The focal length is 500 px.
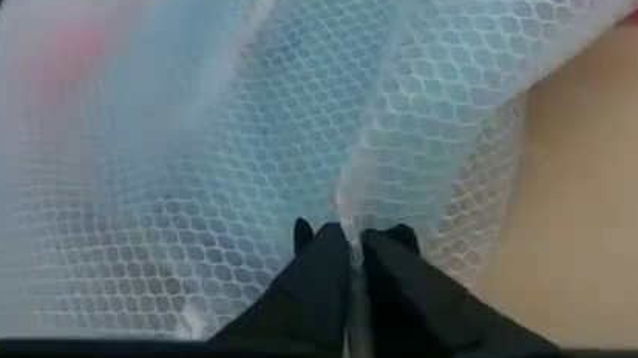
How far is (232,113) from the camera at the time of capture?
0.481ft

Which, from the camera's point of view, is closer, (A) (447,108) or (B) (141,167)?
(A) (447,108)

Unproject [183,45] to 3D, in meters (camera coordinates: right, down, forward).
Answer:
(-0.046, -0.046, 0.168)

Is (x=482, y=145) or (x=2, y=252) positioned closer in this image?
(x=482, y=145)

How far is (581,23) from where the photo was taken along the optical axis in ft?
0.349

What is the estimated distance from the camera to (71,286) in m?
0.149

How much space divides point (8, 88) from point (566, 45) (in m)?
0.195

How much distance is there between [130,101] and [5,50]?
0.242 ft

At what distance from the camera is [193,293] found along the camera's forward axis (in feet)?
0.435

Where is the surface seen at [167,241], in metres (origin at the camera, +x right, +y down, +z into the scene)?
(-0.043, 0.018, 0.140)

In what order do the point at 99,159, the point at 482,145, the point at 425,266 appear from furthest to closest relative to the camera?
the point at 99,159, the point at 482,145, the point at 425,266

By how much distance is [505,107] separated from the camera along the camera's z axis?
0.114 m

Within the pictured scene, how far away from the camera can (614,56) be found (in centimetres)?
13.1

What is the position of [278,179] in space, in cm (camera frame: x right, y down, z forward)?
(-1.1, 0.0, 13.4)

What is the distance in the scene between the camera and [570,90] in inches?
5.22

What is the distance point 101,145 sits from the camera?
167mm

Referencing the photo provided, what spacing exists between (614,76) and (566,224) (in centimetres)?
4.2

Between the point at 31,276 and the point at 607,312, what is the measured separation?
16.0cm

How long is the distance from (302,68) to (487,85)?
5.5cm

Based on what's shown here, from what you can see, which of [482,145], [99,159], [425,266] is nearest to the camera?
[425,266]

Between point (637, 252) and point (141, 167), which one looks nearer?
point (637, 252)

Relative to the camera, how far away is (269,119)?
0.464 ft
